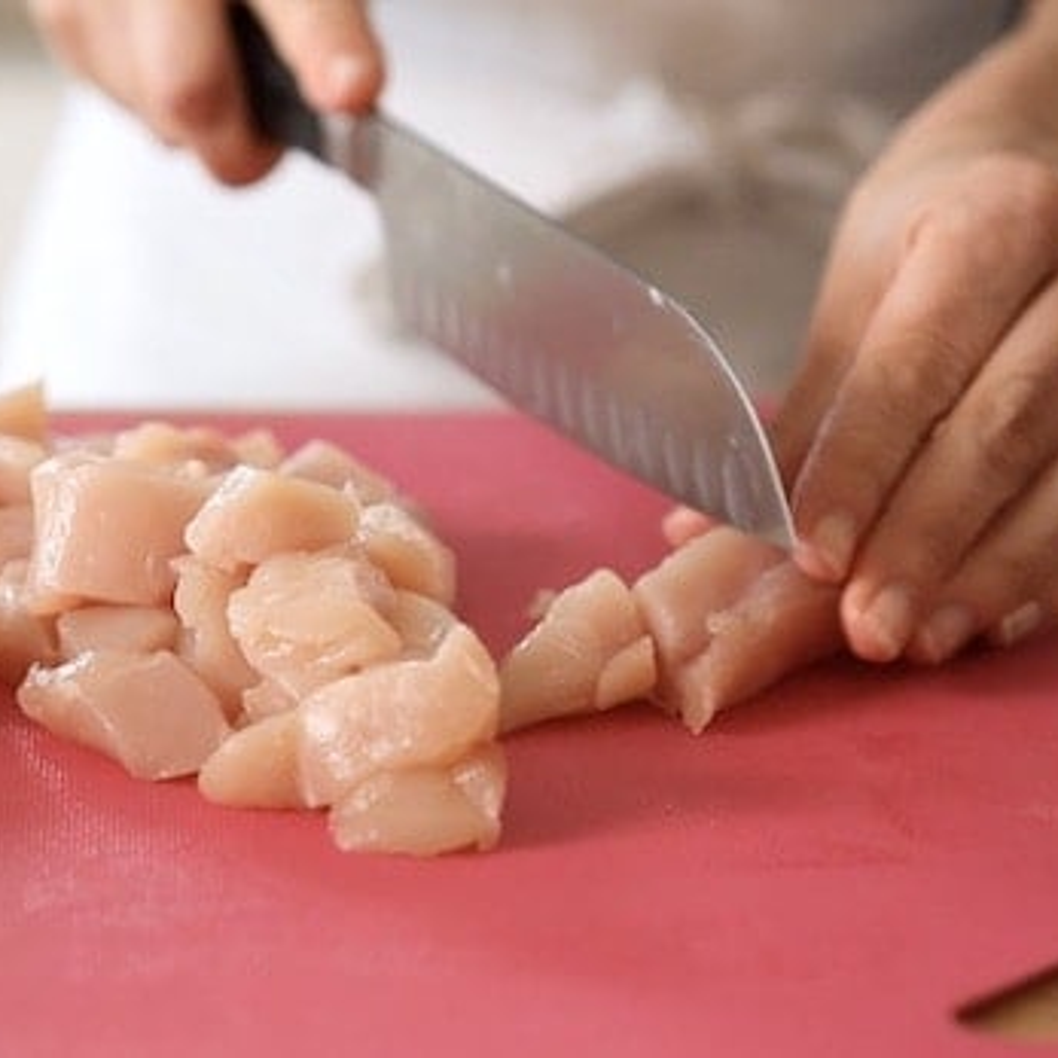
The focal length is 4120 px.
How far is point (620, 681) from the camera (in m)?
1.031
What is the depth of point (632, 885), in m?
0.950
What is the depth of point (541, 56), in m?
1.474
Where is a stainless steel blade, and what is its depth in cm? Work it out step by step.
Location: (559, 330)
Opposite edges: (327, 129), (791, 532)
Apparent size = √((791 - 327)² + (532 - 129)²) = 615 px
Real size ≈ 16.7 cm
Depth = focal length × real size / apparent size = 4120 × 16.7 / 615 = 111.9 cm
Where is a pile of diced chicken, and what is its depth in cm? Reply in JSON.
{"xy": [123, 608], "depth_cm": 103.5}
